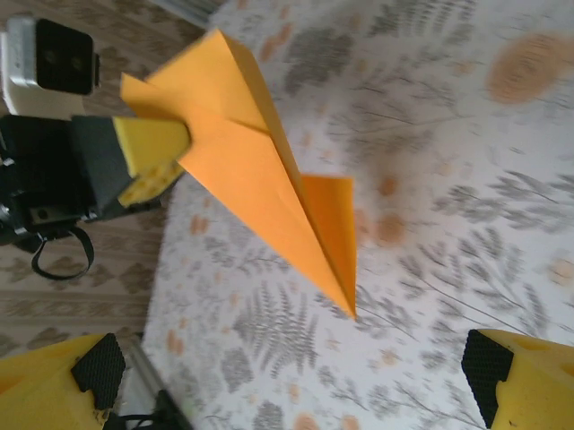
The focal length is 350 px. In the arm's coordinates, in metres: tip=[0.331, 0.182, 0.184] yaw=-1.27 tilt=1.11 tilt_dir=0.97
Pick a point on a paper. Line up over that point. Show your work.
Paper: pixel (212, 89)
Going straight down, the gripper lands at: (532, 338)
Offset right in the image ~ -0.074 m
Offset up in the image ~ 0.136 m
Image right, in the arm's axes = (cos(yaw), sin(yaw)) = (cos(-1.27), sin(-1.27)) = (0.296, -0.955)
Image up, in the arm's axes = (-sin(yaw), cos(yaw)) = (0.955, 0.296)
Move = offset right * image right + offset up * image up = -0.074 * (0.296, -0.955) + 0.136 * (0.955, 0.296) = (0.108, 0.111) m
Goal = tip + move = (0.331, 0.182) + (0.108, 0.111) = (0.439, 0.293) m
Length of the move = sqrt(0.108**2 + 0.111**2) = 0.155 m
Lined up already (within 0.02 m)? 0.155 >= 0.02, so no
